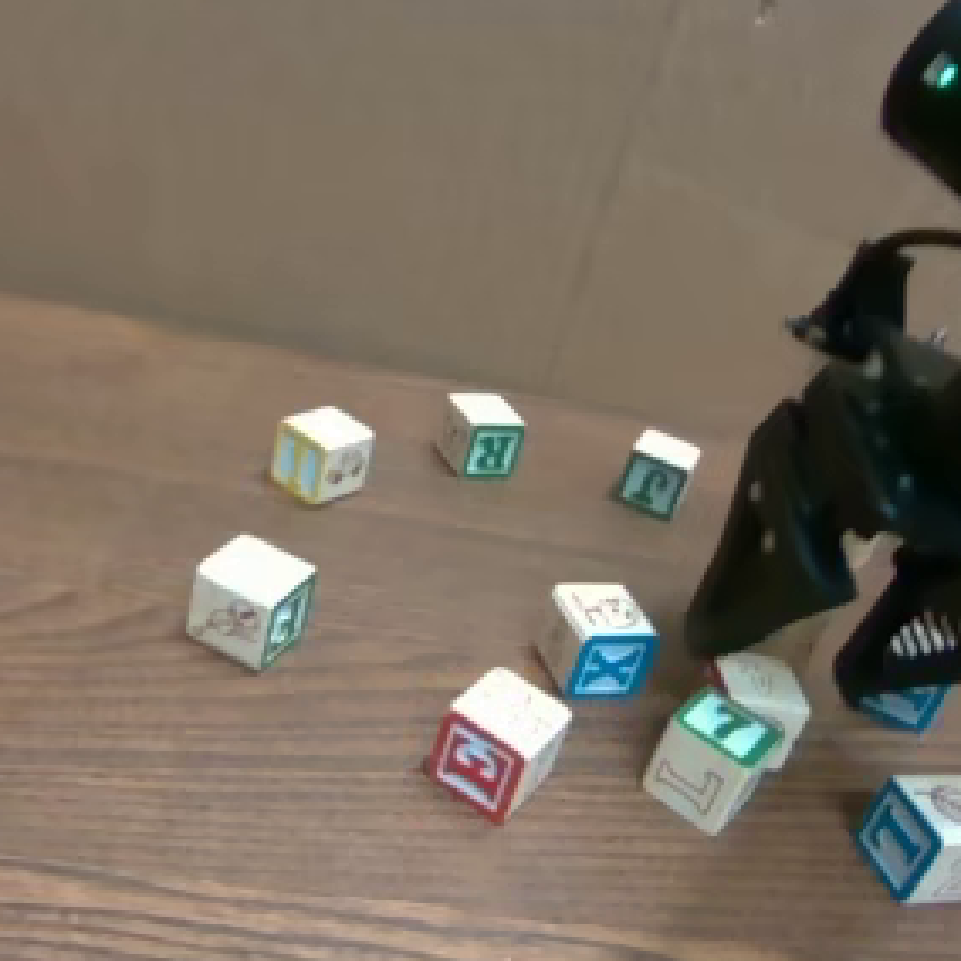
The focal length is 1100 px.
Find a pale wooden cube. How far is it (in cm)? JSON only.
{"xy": [505, 725], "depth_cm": 33.2}
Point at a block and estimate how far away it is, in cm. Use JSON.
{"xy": [932, 837], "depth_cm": 33.8}
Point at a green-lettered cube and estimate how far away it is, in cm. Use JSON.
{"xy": [482, 434], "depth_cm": 51.3}
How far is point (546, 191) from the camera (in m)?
0.579
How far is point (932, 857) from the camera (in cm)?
33.6
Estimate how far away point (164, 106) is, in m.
0.557
